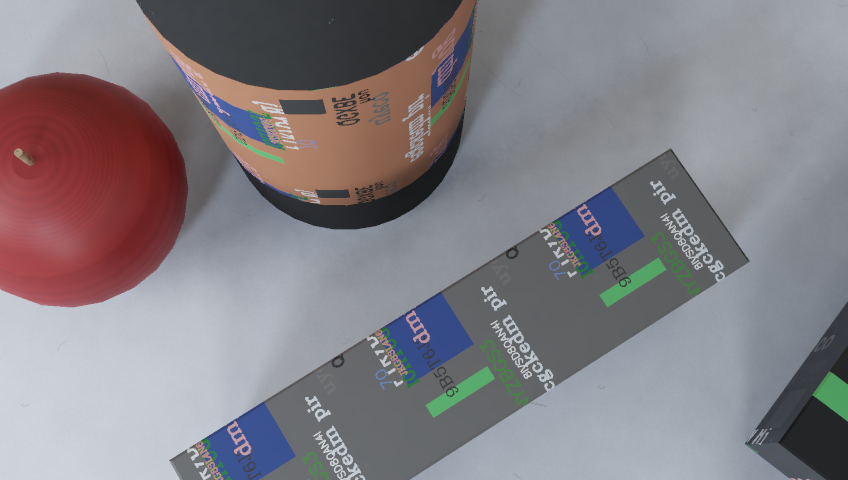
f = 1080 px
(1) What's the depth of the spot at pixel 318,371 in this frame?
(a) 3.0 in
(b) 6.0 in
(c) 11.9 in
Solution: c
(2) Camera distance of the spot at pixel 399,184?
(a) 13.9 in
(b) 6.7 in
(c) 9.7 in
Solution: a
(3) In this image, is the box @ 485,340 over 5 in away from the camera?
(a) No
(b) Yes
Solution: b
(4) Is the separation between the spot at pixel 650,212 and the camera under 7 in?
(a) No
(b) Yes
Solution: a
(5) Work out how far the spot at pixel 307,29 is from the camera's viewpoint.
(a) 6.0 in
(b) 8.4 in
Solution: b
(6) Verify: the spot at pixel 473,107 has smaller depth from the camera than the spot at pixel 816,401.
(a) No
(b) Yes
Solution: a
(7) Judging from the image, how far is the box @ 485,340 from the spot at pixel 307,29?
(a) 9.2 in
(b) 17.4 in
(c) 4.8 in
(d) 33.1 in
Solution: c
